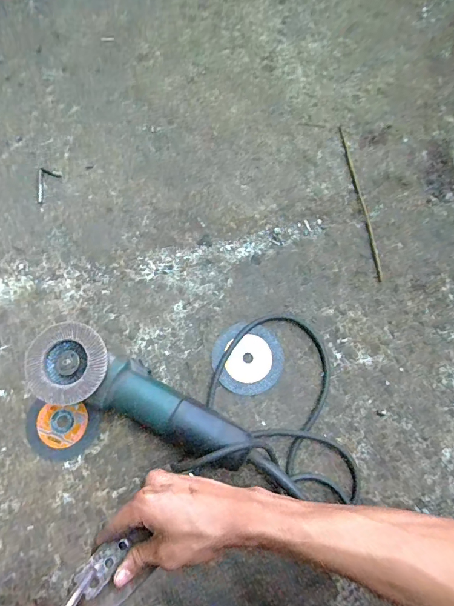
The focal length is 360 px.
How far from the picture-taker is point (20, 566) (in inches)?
18.00

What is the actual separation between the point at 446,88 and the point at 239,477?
745 mm

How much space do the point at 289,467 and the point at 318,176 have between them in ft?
1.494

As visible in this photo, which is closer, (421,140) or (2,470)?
(2,470)

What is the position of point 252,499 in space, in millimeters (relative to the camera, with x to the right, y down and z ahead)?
(23, 173, 320)

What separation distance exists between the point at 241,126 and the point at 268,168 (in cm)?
9.2

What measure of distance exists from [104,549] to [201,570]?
20.0 centimetres

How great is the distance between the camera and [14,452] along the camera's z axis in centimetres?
49.2

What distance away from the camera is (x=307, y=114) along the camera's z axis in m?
0.631

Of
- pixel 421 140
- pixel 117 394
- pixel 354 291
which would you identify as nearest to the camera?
pixel 117 394

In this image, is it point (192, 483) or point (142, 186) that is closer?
point (192, 483)

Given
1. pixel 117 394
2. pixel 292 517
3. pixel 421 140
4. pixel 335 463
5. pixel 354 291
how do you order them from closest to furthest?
pixel 292 517, pixel 117 394, pixel 335 463, pixel 354 291, pixel 421 140

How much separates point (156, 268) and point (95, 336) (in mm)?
172

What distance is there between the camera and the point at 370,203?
0.604 metres

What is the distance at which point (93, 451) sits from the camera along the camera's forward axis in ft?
1.622

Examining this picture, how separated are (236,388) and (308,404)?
104mm

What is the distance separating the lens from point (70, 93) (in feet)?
2.105

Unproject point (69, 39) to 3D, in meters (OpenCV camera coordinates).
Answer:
(-0.290, -0.484, 0.667)

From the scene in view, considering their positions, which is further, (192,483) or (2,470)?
(2,470)

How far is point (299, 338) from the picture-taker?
0.535 meters

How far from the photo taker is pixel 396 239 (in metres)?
0.574

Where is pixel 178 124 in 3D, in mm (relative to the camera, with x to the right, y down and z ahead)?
(-82, -305, 619)

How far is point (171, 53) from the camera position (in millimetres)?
653
